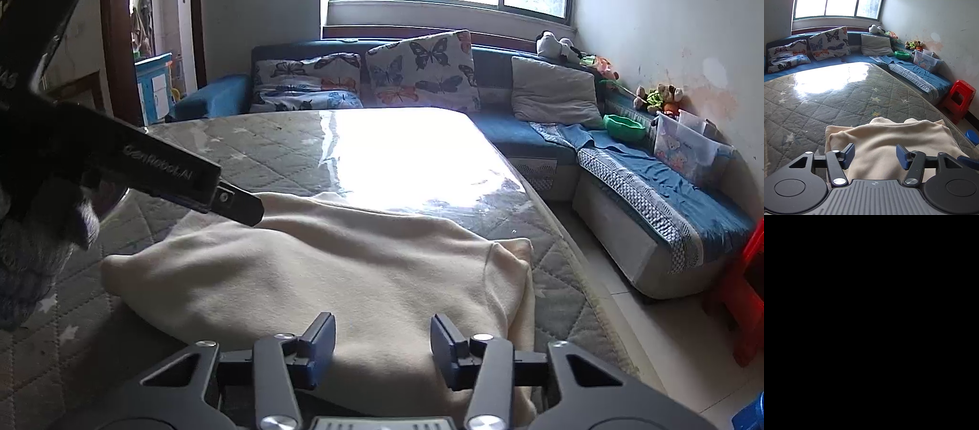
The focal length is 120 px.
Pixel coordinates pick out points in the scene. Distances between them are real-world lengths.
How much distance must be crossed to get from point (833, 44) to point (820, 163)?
1.83m

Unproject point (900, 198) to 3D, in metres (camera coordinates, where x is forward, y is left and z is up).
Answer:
(0.047, -0.014, -0.045)

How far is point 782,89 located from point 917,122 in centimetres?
39.4

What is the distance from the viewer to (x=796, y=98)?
286 millimetres

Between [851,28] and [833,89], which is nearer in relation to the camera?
[833,89]

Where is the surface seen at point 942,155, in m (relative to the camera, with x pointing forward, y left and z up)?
(0.082, -0.058, -0.038)

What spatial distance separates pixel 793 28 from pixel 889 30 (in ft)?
6.61

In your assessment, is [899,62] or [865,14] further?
[865,14]

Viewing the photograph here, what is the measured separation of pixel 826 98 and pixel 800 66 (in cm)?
125.7

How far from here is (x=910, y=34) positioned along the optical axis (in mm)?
1915

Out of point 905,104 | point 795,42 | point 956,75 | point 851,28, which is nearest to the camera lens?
point 905,104

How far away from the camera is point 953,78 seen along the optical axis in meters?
1.50

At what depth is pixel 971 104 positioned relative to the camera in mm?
1316

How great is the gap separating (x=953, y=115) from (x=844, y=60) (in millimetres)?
1629

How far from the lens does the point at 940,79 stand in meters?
1.46

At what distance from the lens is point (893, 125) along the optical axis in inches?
8.79

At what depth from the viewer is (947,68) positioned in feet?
5.06

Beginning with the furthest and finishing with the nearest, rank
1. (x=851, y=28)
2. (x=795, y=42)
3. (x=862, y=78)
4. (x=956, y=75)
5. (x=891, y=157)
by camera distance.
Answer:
1. (x=851, y=28)
2. (x=956, y=75)
3. (x=795, y=42)
4. (x=862, y=78)
5. (x=891, y=157)

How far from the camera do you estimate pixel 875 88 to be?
37.7 cm

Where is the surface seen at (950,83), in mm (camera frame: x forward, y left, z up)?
(1456, -1117, 365)

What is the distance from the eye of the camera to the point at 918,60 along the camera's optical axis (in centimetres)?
170.3

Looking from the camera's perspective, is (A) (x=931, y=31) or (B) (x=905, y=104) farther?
(A) (x=931, y=31)

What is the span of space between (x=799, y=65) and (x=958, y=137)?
5.312ft
